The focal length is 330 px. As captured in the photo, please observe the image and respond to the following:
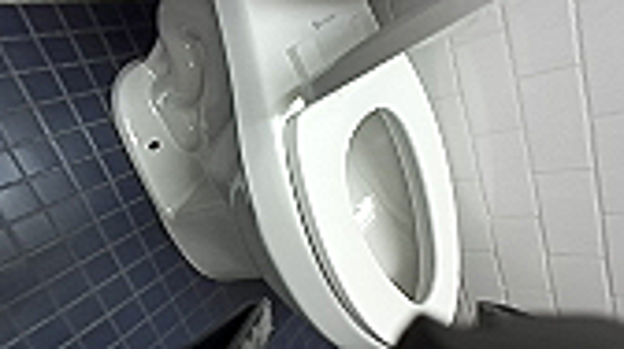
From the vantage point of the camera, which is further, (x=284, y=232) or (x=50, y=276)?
(x=50, y=276)

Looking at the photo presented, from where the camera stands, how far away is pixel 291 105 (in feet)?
1.109

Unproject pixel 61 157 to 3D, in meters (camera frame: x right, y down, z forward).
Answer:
(-0.389, -0.041, 0.523)

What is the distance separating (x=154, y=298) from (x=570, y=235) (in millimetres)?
732

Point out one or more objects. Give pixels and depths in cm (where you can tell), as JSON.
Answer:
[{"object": "seat", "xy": [321, 194], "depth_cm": 33.4}, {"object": "floor", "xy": [57, 232], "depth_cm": 51.0}, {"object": "open bowl", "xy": [399, 187]}]

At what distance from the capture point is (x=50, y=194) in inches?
20.00

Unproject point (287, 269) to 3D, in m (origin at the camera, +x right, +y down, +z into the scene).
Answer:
(-0.020, 0.089, 0.345)

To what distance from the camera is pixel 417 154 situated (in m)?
0.449

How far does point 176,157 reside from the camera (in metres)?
0.638

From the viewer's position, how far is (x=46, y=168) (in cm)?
50.7

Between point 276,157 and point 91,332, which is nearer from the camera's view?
point 276,157

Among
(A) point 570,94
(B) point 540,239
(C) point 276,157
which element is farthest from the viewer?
(B) point 540,239

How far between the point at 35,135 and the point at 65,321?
287 mm

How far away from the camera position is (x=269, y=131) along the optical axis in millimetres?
319

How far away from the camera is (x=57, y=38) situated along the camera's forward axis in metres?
0.535

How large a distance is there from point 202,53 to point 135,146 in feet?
0.689

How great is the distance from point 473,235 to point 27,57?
0.812 meters

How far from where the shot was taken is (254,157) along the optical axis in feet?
1.069
